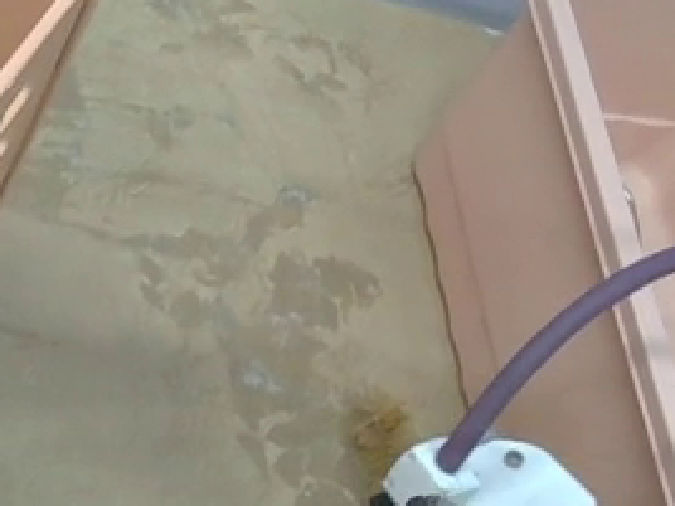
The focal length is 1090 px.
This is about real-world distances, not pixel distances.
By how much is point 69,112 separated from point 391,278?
0.585 ft

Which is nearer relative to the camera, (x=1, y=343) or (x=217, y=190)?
(x=1, y=343)

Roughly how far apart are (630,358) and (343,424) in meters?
0.143

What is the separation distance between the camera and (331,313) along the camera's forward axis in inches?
20.67

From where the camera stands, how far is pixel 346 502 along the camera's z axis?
0.485 metres

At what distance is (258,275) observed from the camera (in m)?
0.515

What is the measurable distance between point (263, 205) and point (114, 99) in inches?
3.47

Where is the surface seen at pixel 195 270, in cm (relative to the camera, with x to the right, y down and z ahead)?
(-6.7, 0.9, 49.9)

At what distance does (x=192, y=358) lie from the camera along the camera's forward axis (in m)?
0.479

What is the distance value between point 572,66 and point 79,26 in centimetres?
28.5

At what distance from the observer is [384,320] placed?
538 mm

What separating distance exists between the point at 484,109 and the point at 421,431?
153 mm

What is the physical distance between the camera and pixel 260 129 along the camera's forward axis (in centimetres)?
55.3

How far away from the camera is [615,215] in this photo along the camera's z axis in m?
0.428

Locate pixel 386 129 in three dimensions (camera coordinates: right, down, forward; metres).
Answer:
(0.023, -0.065, 0.594)

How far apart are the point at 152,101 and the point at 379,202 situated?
128mm

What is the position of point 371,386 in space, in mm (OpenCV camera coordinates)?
(14, 64, 519)

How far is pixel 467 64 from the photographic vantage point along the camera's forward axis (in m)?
0.646

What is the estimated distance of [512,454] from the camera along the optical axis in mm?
331
